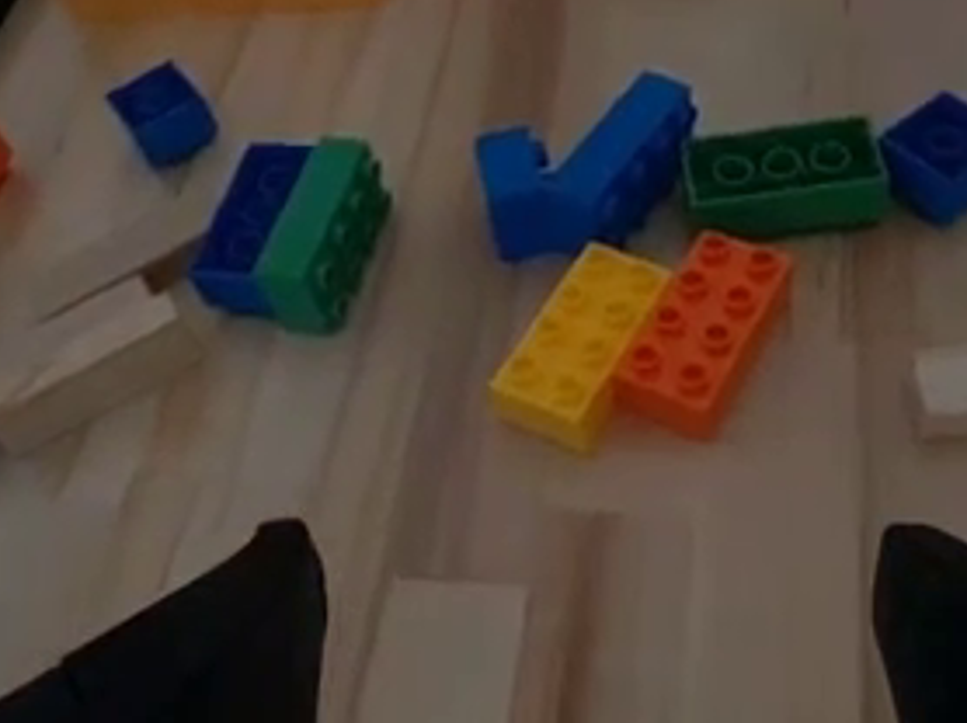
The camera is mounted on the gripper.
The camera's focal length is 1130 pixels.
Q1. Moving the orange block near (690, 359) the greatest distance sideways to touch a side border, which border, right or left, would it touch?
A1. Left

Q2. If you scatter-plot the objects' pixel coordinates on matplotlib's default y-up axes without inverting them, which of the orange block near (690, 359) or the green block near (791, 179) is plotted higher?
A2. The orange block

